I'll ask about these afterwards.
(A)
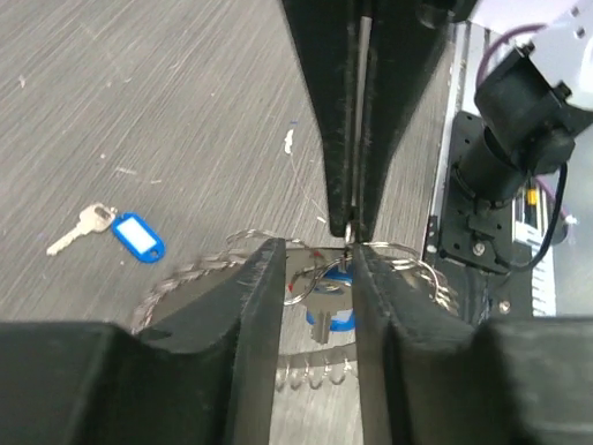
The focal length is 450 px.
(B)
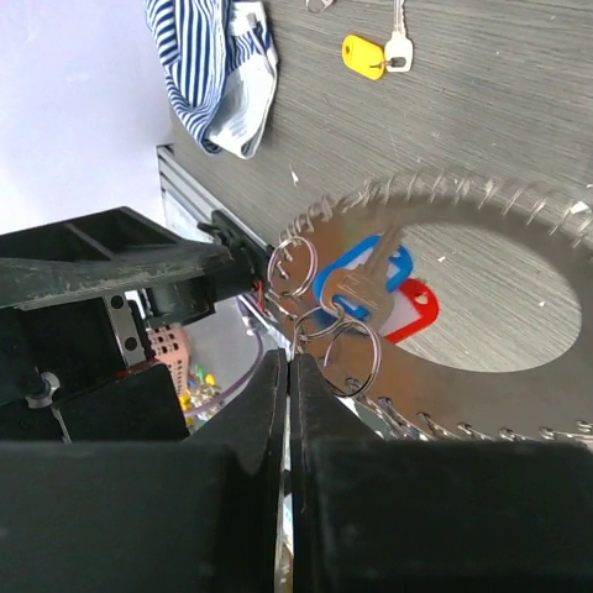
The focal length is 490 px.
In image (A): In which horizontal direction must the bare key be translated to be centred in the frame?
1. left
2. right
2
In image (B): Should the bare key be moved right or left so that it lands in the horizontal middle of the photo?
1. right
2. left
2
